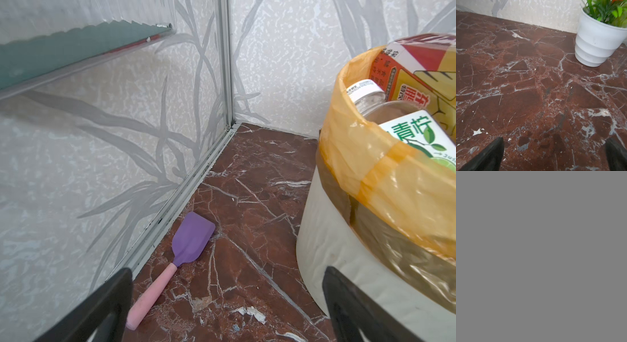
**Report the depth value at the flower pot located at (598,43).
1: 37.7cm
2: 24.0cm**
2: 24.0cm

**Check the wrist cam and decide if the hand goes up or down to aim at the flower pot located at (598,43).
1: down
2: up**
2: up

**Can you see if the flower pot located at (598,43) is left of the fingertips?
1: Yes
2: No**
2: No

